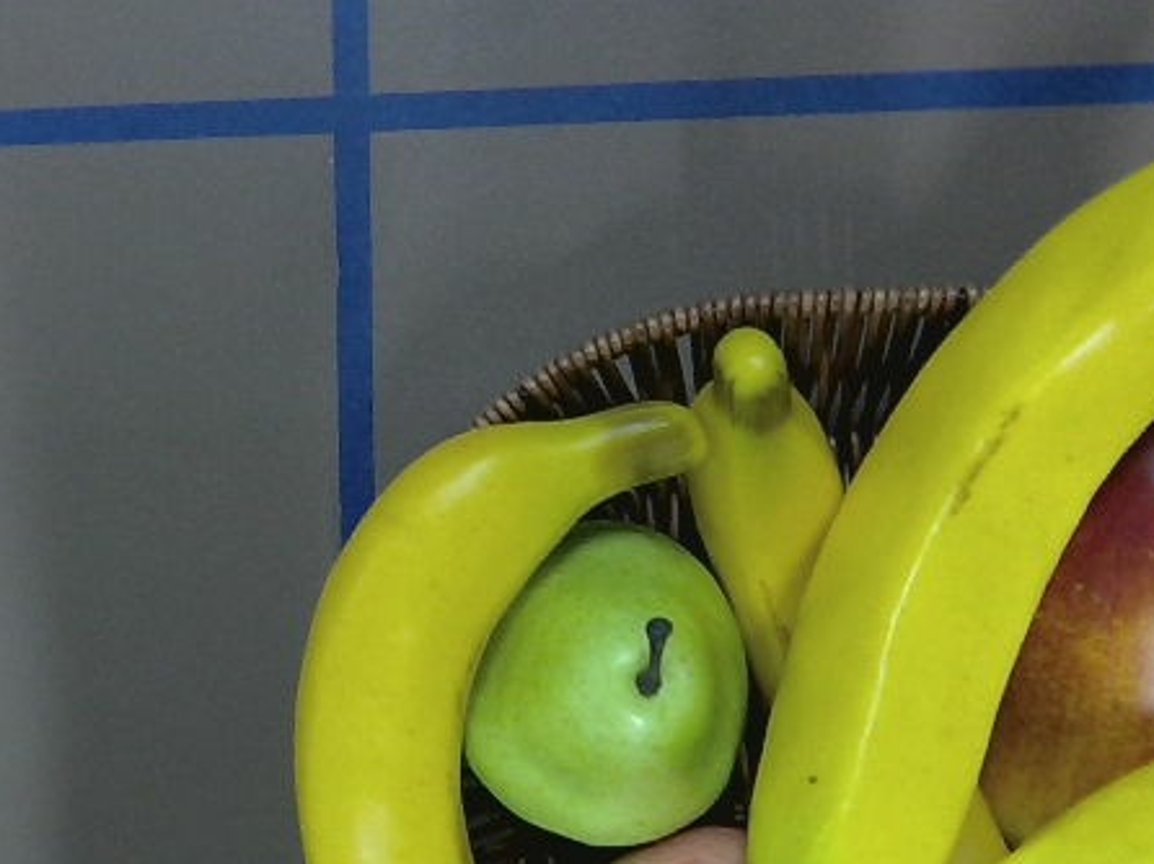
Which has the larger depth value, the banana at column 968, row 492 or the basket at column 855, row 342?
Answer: the basket
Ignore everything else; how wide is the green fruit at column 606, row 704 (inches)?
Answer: around 2.4 inches
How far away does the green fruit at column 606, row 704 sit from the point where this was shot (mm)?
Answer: around 257 millimetres
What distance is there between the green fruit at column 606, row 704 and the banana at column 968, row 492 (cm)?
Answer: around 8.7 centimetres
